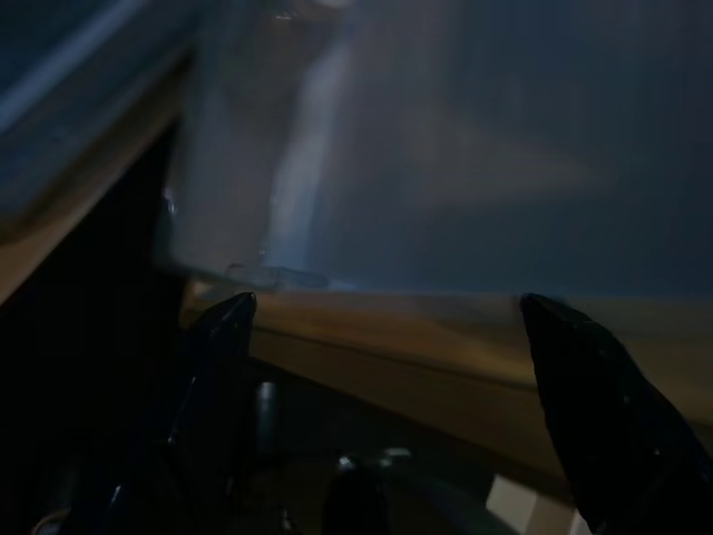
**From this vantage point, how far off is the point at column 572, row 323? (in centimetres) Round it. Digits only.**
9

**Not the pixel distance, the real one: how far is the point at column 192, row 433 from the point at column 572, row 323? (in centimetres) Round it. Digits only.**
7

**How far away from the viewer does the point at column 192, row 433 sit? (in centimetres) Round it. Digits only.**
7

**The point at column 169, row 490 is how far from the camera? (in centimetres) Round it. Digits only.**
7

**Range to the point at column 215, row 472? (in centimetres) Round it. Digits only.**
8

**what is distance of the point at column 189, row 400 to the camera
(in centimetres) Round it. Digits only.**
7

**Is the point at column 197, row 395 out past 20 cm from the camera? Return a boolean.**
False

